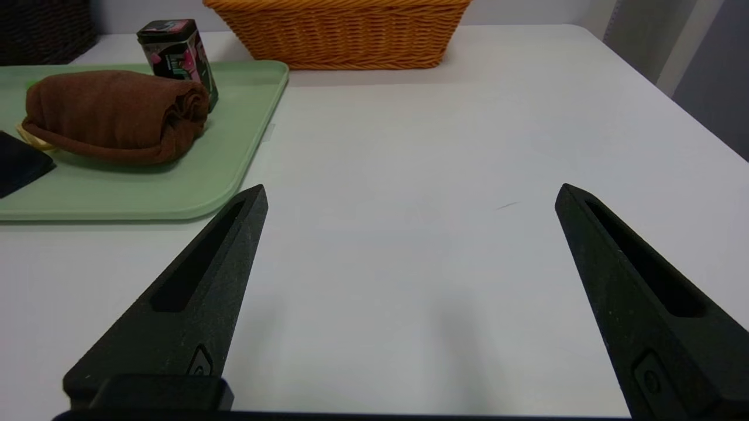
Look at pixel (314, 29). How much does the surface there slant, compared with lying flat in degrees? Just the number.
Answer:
68
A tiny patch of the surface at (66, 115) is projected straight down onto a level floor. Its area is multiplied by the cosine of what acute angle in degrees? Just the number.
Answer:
62
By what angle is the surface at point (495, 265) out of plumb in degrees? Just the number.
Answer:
90
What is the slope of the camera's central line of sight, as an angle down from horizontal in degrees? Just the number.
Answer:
43
